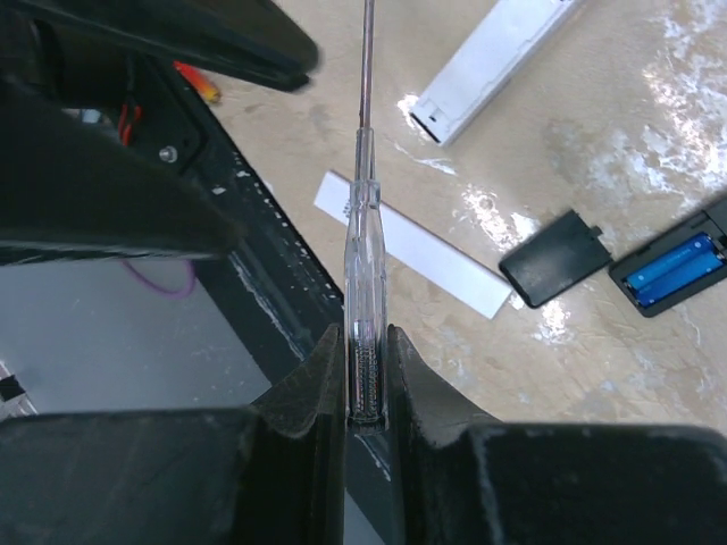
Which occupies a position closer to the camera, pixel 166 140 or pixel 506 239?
pixel 506 239

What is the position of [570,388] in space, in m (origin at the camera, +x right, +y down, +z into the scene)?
(0.130, 0.072, 0.292)

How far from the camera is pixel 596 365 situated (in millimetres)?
280

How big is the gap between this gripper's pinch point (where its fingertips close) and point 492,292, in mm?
163

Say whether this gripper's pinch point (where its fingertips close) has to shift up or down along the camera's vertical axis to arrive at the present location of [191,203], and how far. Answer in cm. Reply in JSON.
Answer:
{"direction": "up", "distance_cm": 3.8}

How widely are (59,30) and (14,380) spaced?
0.503m

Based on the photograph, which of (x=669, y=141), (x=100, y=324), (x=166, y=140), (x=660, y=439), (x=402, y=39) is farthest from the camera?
(x=100, y=324)

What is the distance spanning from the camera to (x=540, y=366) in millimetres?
296

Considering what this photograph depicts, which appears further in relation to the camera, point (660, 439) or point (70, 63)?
point (70, 63)

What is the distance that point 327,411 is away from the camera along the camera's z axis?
7.7 cm

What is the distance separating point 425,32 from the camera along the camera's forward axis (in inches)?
10.44

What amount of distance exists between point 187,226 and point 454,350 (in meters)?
0.239

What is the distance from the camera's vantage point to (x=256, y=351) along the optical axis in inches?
15.44

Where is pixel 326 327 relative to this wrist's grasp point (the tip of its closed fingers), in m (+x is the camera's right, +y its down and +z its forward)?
(-0.035, 0.020, 0.207)

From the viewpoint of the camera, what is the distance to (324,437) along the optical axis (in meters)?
0.069

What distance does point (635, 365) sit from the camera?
0.271m

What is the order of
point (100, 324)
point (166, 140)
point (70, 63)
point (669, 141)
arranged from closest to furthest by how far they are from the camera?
point (669, 141), point (70, 63), point (166, 140), point (100, 324)

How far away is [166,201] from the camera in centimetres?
11.7

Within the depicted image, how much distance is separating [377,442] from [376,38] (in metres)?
0.299

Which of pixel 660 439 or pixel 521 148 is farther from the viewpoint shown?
pixel 521 148

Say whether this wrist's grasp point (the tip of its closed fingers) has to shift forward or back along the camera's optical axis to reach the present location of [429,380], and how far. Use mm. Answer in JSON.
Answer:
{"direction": "back", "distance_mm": 55}

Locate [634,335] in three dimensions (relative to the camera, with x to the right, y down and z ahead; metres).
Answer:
(0.157, 0.034, 0.266)

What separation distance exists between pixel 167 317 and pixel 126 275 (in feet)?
0.197

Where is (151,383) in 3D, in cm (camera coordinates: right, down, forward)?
(-23.2, 10.9, 46.7)

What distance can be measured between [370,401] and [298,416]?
1.80 inches

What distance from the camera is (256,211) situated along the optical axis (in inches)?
13.88

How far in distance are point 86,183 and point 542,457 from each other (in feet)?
0.386
